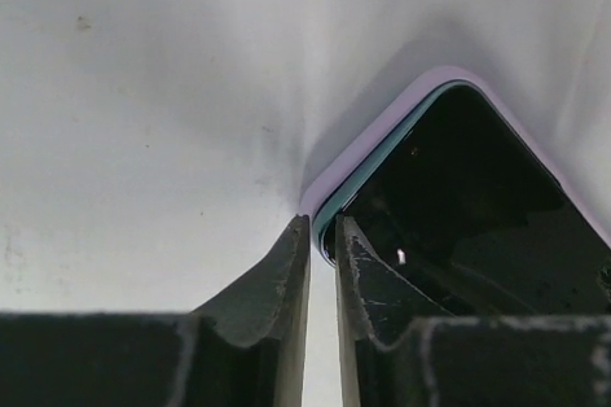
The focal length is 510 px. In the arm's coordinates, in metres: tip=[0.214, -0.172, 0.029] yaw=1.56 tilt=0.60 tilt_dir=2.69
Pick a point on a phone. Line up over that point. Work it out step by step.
Phone: pixel (451, 193)
Where the gripper would land: (300, 196)
Error right in the image ≈ 0.048 m
Error up in the image ≈ 0.001 m
Image right, in the arm's axes = (cos(yaw), sin(yaw)) = (cos(1.56), sin(1.56)) = (0.011, 1.000)
Image up, in the arm's axes = (-sin(yaw), cos(yaw)) = (-1.000, 0.011)
Move = error right × image right + error up × image up = 0.048 × (0.011, 1.000) + 0.001 × (-1.000, 0.011) = (0.000, 0.048) m
Goal = tip + move = (0.214, -0.172) + (0.000, 0.048) = (0.214, -0.124) m
Length of the move = √(0.000² + 0.048²) = 0.048 m
Lined up before moving (within 0.02 m)? 0.048 ≥ 0.02, so no
